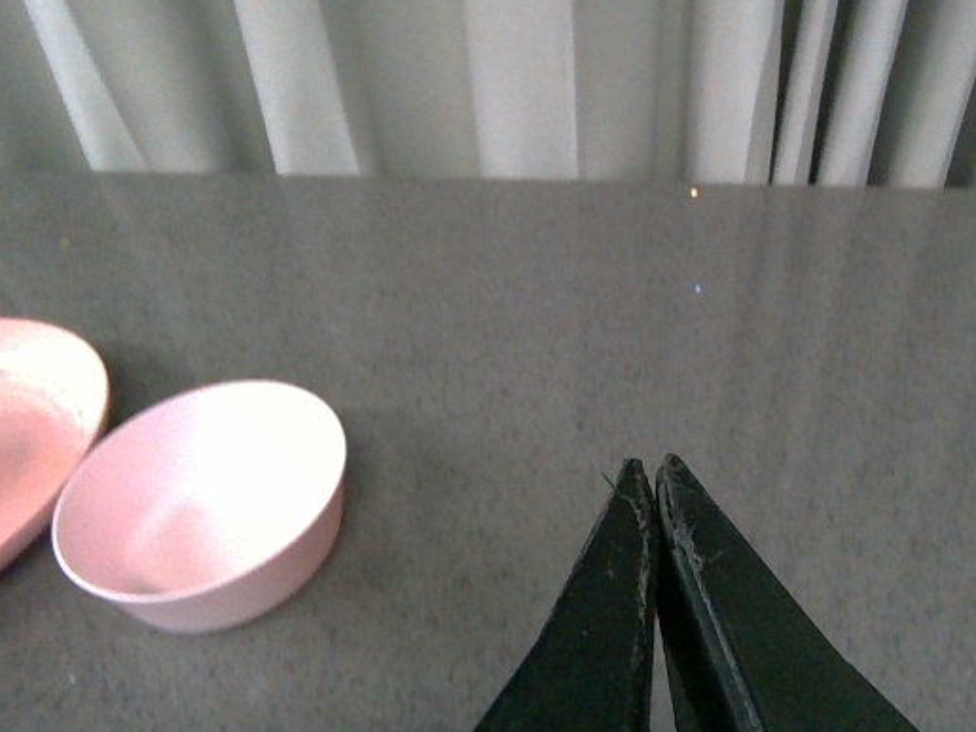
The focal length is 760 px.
**i wonder if the bowl at (201, 512) is wider than 80 mm
Return a boolean.**
True

